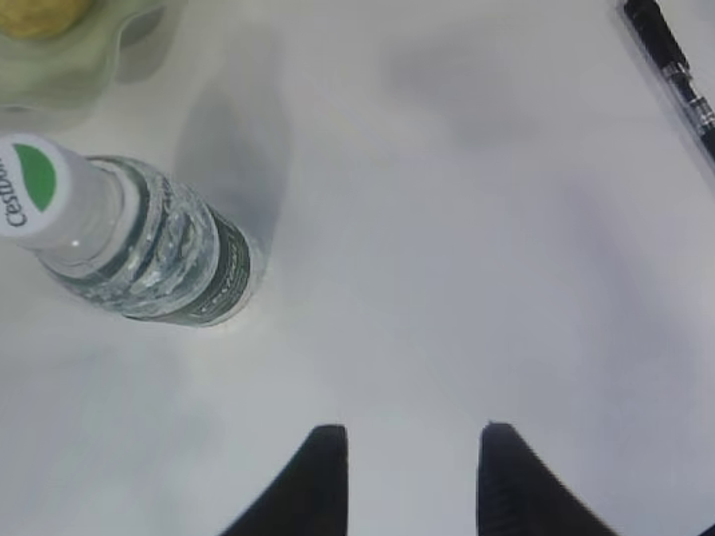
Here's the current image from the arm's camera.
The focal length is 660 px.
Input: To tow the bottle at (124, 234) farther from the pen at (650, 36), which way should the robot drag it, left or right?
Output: left
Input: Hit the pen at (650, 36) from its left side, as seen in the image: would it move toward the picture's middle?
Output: no
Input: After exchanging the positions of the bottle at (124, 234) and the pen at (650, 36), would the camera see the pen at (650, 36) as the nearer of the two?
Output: yes
